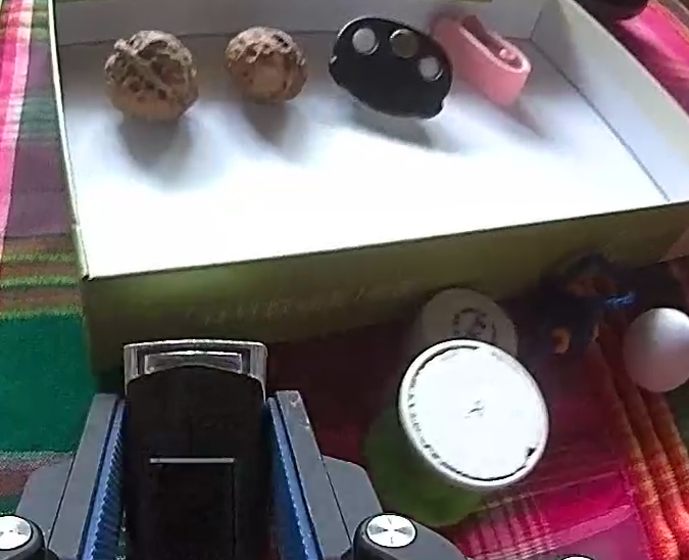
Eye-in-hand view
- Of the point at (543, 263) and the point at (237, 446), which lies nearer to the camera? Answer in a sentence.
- Weighing the point at (543, 263) against the point at (237, 446) for camera distance, the nearer is the point at (237, 446).
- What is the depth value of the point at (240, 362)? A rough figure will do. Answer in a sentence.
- The camera sees the point at (240, 362) at a depth of 12 centimetres.
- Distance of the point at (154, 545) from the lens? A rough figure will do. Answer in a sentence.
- The depth of the point at (154, 545) is 10 centimetres.
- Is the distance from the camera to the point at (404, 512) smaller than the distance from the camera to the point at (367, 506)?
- no
